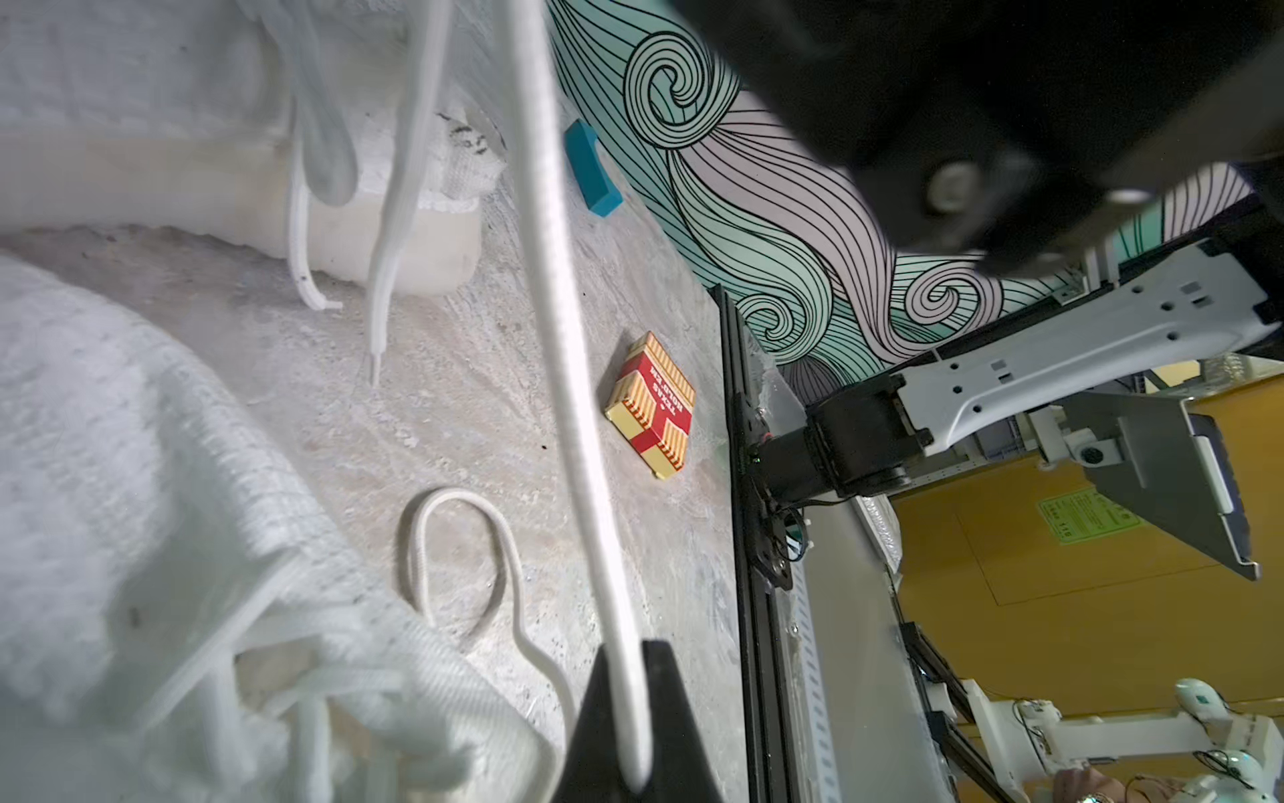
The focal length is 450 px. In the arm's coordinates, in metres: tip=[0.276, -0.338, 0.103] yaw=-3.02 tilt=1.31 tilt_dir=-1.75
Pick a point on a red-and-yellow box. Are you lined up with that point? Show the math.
Red-and-yellow box: at (653, 405)
Going straight down, the gripper lands at: (504, 696)
Offset right in the image ≈ 0.110 m
Offset up in the image ≈ 0.184 m
Image right, in the arm's axes = (cos(yaw), sin(yaw)) = (cos(-3.02), sin(-3.02)) = (-0.993, -0.121)
Image up, in the arm's axes = (-sin(yaw), cos(yaw)) = (0.121, -0.993)
Move = offset right · image right + offset up · image up = 0.110 · (-0.993, -0.121) + 0.184 · (0.121, -0.993) = (-0.087, -0.196) m
Target = tip + move = (0.276, -0.338) + (-0.087, -0.196) = (0.189, -0.534) m
Length of the move = √((-0.087)² + (-0.196)²) = 0.214 m
Lined up (within 0.02 m)? 0.214 ≥ 0.02, so no
